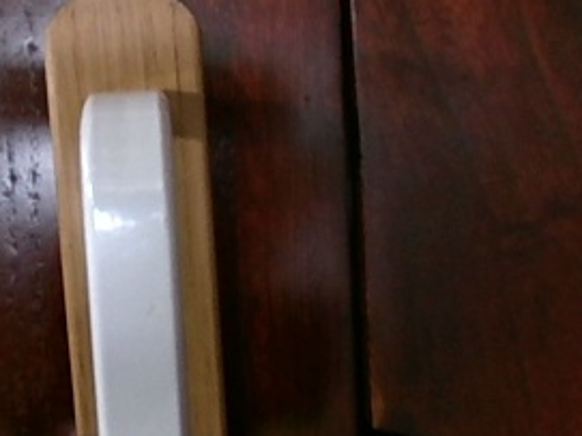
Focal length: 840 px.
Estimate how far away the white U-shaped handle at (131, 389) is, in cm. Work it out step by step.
Actual size ≈ 1.4 cm
Opposite edges: (96, 392), (186, 386)
Size in pixels = √((186 − 96)² + (392 − 386)²) = 90 px
Distance = focal length × actual size / size in pixels = 840 × 1.4 / 90 = 13.1 cm
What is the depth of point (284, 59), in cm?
15.4
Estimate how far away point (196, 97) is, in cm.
15.1
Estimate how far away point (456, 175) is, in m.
0.156
